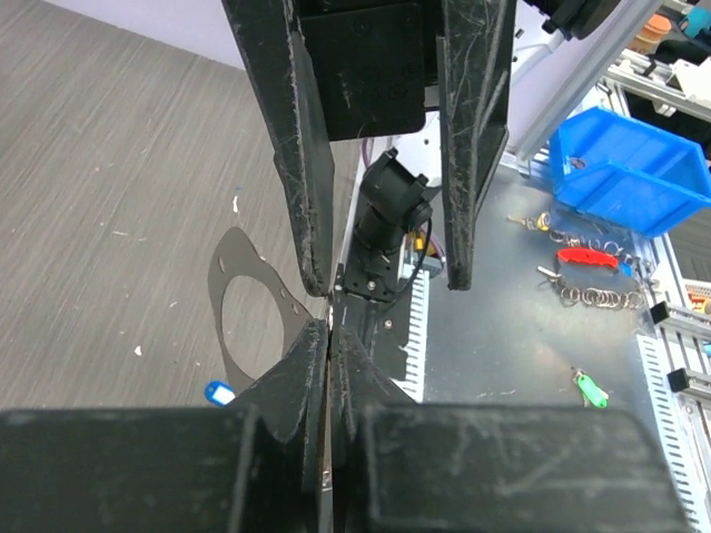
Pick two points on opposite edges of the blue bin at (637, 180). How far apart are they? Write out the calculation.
Physical size ≈ 18.4 cm
Edges: (616, 223), (652, 126)
Size in pixels = √((652 - 616)² + (223 - 126)²) = 103 px
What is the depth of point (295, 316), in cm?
57.7
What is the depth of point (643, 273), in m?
0.791
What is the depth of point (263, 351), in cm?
54.2
